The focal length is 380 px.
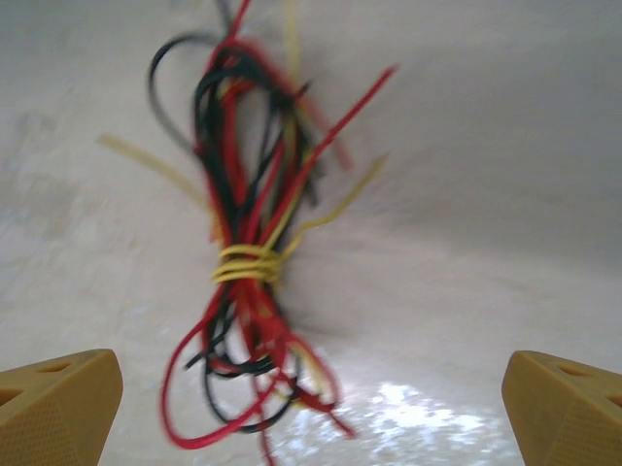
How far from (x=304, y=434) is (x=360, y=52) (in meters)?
0.209

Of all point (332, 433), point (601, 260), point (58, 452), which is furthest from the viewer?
point (332, 433)

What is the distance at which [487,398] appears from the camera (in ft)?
0.618

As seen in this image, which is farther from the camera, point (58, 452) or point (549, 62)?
point (549, 62)

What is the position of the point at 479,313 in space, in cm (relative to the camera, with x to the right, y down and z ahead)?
(8.5, 4.1, 18.9)

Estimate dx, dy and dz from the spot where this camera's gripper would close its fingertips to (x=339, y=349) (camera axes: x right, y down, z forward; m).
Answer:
(0.016, 0.030, 0.112)

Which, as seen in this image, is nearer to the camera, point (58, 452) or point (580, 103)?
point (58, 452)

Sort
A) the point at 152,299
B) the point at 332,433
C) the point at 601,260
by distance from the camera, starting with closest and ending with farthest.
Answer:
the point at 601,260, the point at 332,433, the point at 152,299

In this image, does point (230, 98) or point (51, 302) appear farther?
point (51, 302)

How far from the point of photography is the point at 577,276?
179mm

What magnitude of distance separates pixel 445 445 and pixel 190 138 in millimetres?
217

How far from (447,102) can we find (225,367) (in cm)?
17.1

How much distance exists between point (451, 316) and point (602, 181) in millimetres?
94

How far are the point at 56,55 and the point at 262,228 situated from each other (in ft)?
0.608

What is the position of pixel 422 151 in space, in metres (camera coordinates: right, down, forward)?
(0.058, -0.040, 0.195)

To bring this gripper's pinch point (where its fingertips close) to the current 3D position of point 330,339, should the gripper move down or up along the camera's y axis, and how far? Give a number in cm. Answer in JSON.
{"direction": "down", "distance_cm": 2.5}

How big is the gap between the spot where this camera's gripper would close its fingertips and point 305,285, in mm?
116

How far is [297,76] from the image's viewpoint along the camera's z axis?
0.210 m

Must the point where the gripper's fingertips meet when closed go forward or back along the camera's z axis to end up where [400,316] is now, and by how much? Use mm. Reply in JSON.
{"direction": "forward", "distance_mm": 104}

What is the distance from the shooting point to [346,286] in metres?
0.204

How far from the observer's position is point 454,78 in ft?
0.627

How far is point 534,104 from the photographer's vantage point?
7.20 inches

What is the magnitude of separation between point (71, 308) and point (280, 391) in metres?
0.147

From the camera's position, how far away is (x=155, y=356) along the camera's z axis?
0.759 feet

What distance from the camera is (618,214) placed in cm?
17.5

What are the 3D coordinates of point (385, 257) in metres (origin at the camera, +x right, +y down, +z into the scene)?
(0.040, 0.014, 0.200)

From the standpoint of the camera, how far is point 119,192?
23.6 centimetres
